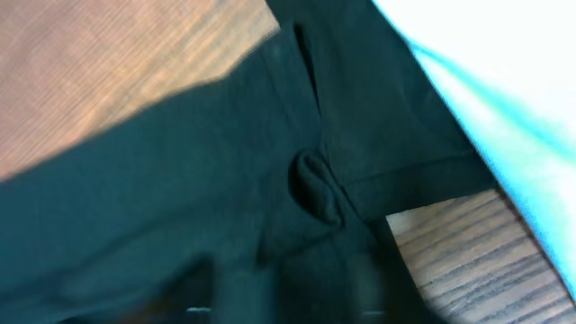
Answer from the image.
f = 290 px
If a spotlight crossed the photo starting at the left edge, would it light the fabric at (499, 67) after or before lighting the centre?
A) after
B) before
A

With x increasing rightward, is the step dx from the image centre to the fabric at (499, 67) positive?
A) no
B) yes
B

